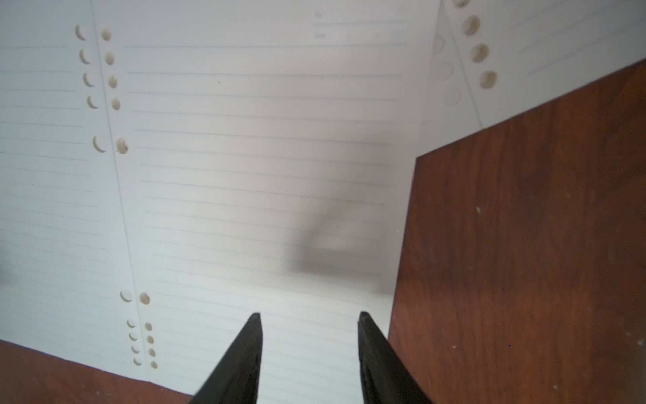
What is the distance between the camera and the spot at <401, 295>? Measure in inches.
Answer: Roughly 4.4 in.
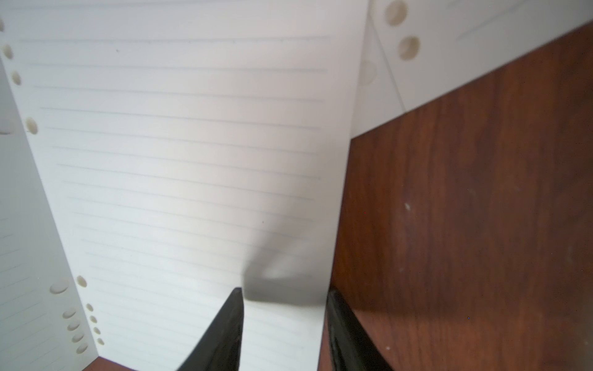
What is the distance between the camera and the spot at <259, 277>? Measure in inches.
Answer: Roughly 3.8 in.
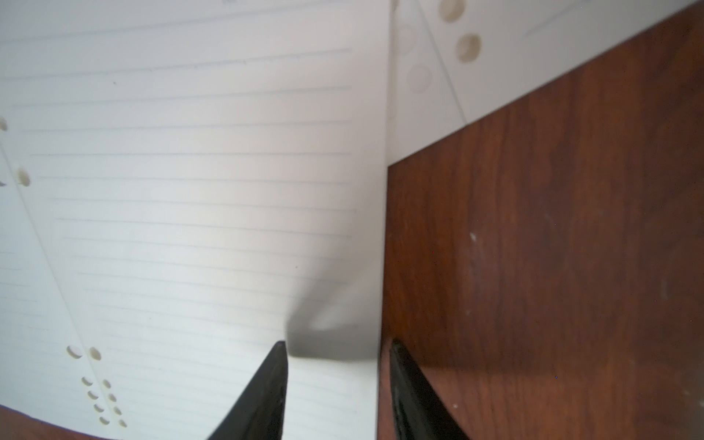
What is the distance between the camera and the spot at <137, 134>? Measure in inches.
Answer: Roughly 3.3 in.
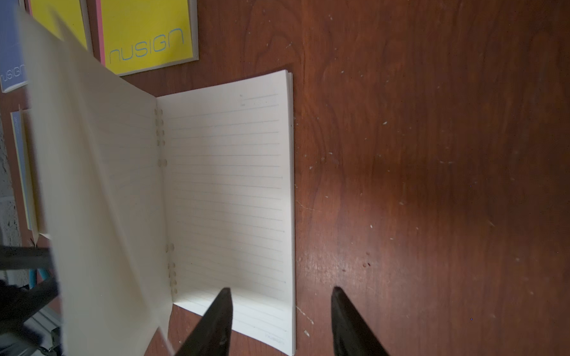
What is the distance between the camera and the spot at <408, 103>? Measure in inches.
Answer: Roughly 4.9 in.
